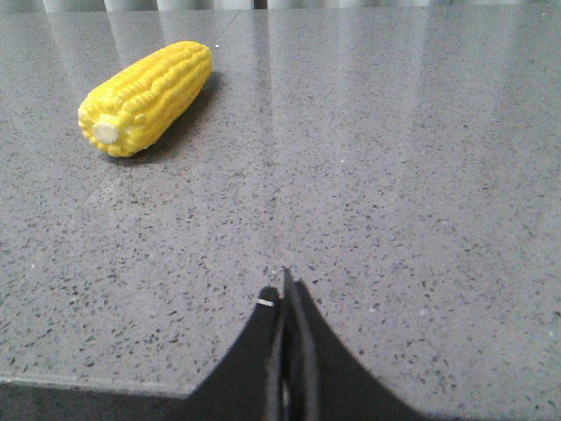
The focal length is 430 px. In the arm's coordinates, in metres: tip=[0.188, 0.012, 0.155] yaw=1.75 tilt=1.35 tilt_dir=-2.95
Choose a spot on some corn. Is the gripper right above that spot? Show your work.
Corn: at (125, 114)
Spot straight below the gripper: (297, 416)
Gap right in the image: about -0.095 m
Gap up in the image: about 0.168 m
Image right, in the arm's axes = (cos(yaw), sin(yaw)) = (cos(1.75), sin(1.75)) = (-0.178, 0.984)
Image up, in the arm's axes = (-sin(yaw), cos(yaw)) = (-0.984, -0.178)
Move = gap right * image right + gap up * image up = -0.095 * (-0.178, 0.984) + 0.168 * (-0.984, -0.178) = (-0.148, -0.123) m
Target = tip + move = (0.188, 0.012) + (-0.148, -0.123) = (0.040, -0.111) m
Distance to move = sqrt((-0.148)^2 + (-0.123)^2) = 0.192 m
Lined up (within 0.02 m)? 0.192 >= 0.02, so no
